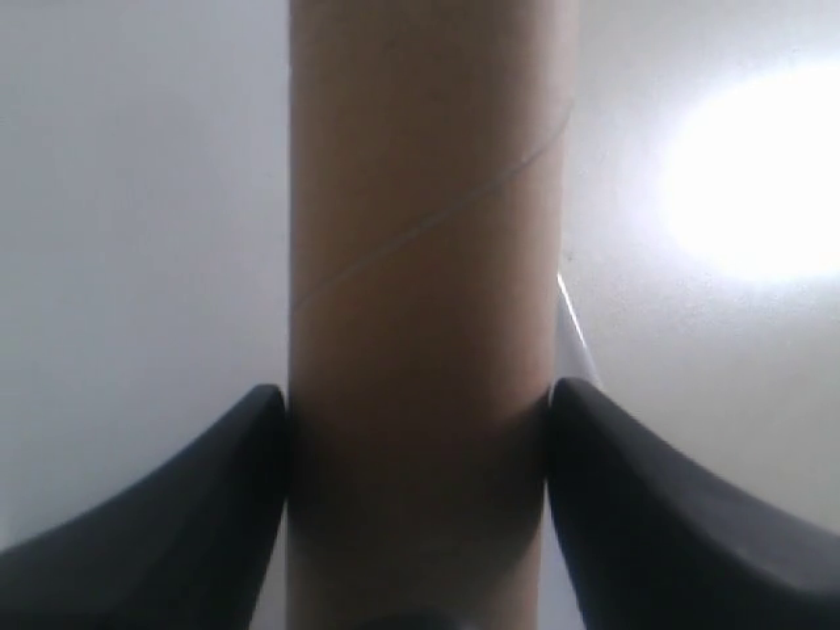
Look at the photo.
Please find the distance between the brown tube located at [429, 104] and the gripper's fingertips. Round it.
The brown tube located at [429, 104] sits 6cm from the gripper's fingertips.
